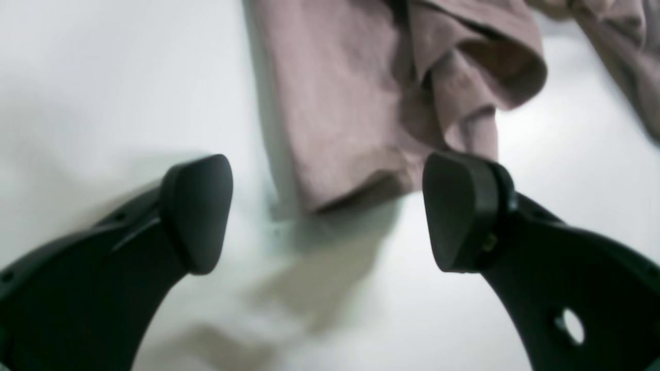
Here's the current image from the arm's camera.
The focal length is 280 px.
Question: I'd like the distance from the camera to the shirt at x=351, y=118.
Answer: 12.9 centimetres

Question: Estimate the camera's range to the spot at x=402, y=274.
Answer: 13.3 centimetres

Question: i need the depth for the spot at x=564, y=176
Answer: 15.5 centimetres

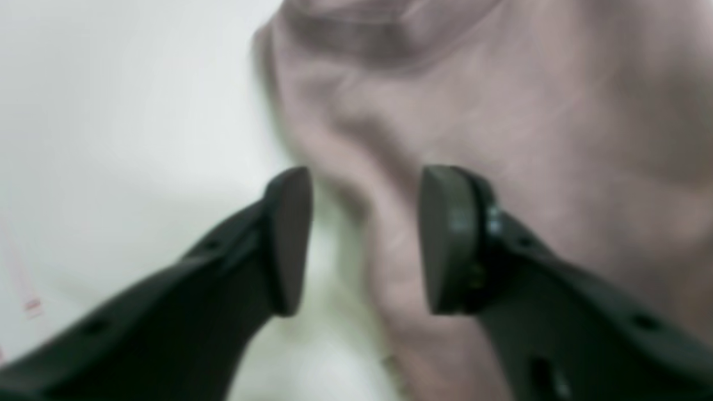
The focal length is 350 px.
Question: I'd like the distance from the camera to the T-shirt at x=534, y=136.
Answer: 18.8 centimetres

Question: Estimate the camera's range to the spot at x=330, y=116.
Answer: 21.9 centimetres

Question: i need the depth for the spot at x=583, y=218
Answer: 17.8 centimetres

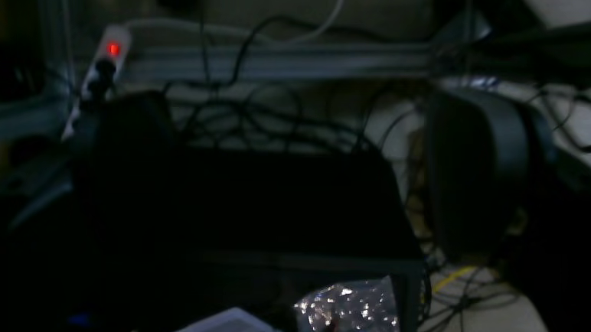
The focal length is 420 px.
Question: I'd like the distance from the camera to the spot at x=427, y=47.
Answer: 75.7 centimetres

Question: Estimate the camera's range to the red light at x=112, y=50.
Answer: 77.1 centimetres

Question: i need the depth for the black box at x=256, y=207
Answer: 54.4 centimetres

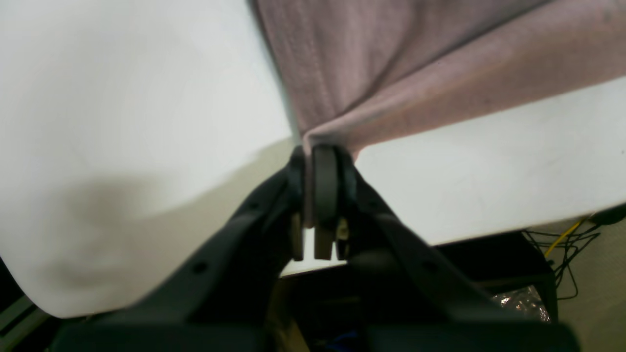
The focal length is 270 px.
Question: I'd like the distance from the camera to the spot at x=320, y=212.
Answer: 9.4 centimetres

Question: Estimate the camera's range to the cloth at x=416, y=73.
Answer: 12.4 centimetres

Question: i need the depth for the spot at x=126, y=284
Answer: 21.2 centimetres

